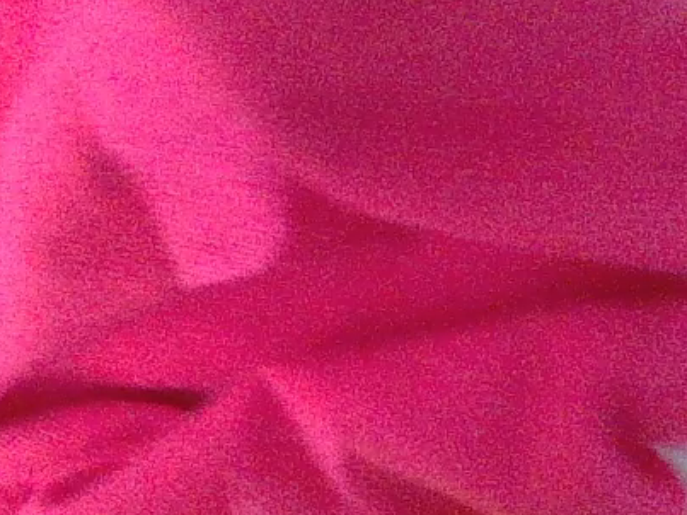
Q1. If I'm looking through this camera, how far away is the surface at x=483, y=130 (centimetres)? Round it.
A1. Its depth is about 7 cm.

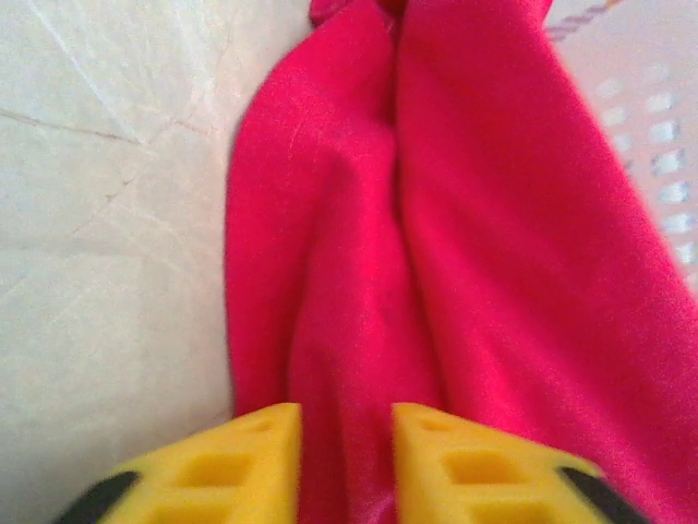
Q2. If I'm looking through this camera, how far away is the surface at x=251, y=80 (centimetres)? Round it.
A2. Its depth is about 11 cm.

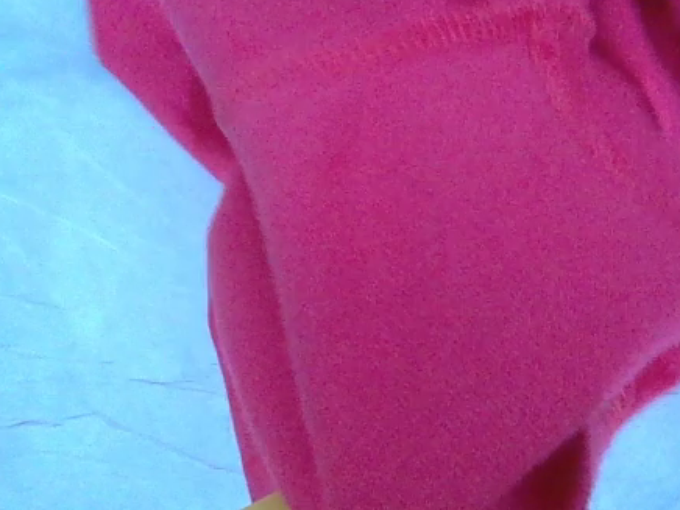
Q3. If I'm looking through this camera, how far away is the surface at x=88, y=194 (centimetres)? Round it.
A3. Its depth is about 21 cm.

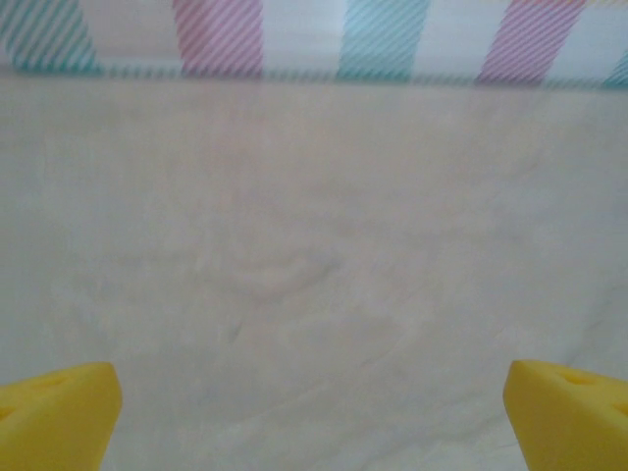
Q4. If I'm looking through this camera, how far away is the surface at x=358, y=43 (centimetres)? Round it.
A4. Its depth is about 42 cm.

